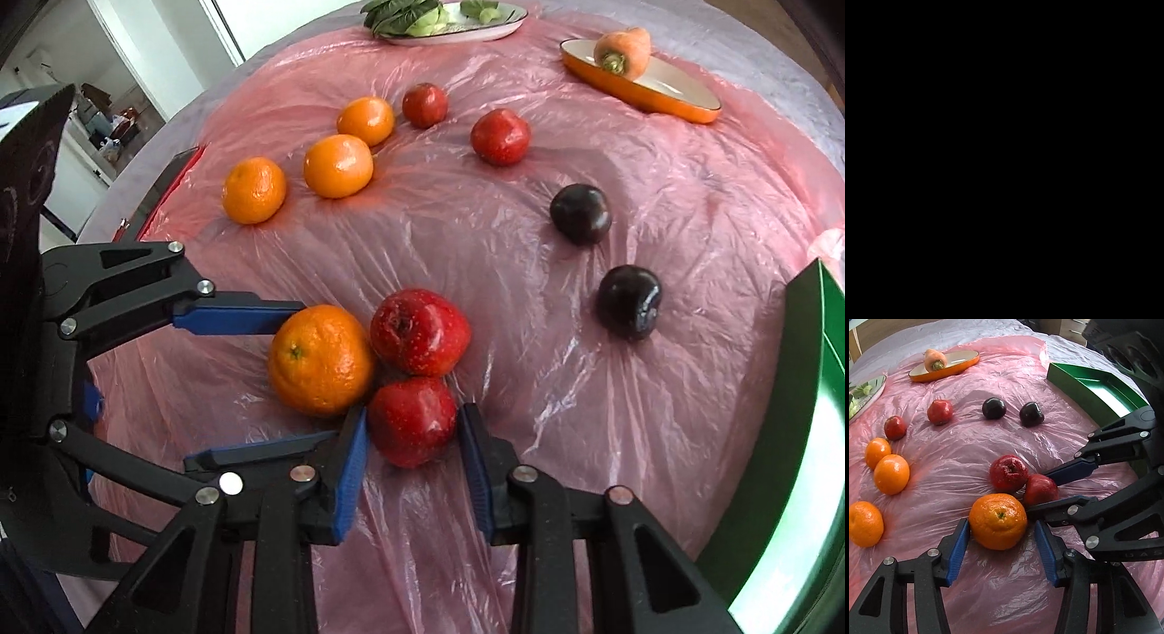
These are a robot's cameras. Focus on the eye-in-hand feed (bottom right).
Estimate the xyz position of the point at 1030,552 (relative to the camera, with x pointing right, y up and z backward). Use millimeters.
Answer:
(18, -56, -105)

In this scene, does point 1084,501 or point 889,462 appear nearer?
point 1084,501

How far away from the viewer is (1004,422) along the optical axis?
6.63 inches

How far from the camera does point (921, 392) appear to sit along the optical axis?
211mm

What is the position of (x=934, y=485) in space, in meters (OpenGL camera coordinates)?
(-0.065, -0.008, -0.130)

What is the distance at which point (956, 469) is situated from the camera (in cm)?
13.8

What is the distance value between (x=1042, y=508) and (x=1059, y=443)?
8.0cm

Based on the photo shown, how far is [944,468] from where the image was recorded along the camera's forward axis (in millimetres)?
138

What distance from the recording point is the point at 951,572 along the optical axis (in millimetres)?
65

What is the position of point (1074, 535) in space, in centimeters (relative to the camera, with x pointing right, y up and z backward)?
(5.5, -4.7, -11.1)

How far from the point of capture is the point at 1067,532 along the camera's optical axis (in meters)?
0.113

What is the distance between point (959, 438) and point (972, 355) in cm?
27.9

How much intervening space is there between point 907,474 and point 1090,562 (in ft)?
0.536

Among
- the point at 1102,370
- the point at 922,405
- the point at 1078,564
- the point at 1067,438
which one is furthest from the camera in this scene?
the point at 1102,370

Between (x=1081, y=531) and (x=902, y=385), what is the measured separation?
391mm

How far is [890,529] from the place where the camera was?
0.108 m

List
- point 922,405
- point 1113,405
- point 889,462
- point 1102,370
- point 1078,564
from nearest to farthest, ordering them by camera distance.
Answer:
1. point 1078,564
2. point 889,462
3. point 922,405
4. point 1113,405
5. point 1102,370

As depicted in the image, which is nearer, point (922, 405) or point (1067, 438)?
point (1067, 438)

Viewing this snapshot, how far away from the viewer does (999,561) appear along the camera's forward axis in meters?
0.102

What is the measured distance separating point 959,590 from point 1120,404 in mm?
397

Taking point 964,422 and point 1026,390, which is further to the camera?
point 1026,390

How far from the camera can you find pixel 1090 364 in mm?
360

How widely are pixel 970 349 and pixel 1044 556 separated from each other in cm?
47.4
